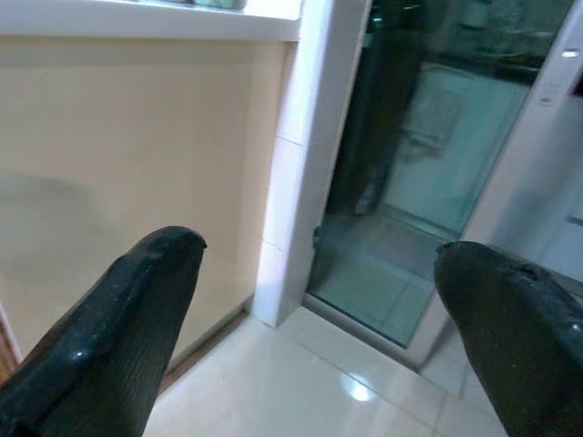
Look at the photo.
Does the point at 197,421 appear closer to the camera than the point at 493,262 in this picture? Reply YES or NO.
NO.
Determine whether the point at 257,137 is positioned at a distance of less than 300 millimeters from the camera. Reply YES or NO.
NO.
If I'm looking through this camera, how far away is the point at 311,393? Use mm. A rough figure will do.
884 millimeters.
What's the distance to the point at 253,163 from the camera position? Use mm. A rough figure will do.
750 millimeters.
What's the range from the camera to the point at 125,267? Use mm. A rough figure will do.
72 millimeters.
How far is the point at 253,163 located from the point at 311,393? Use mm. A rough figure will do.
567 millimeters.
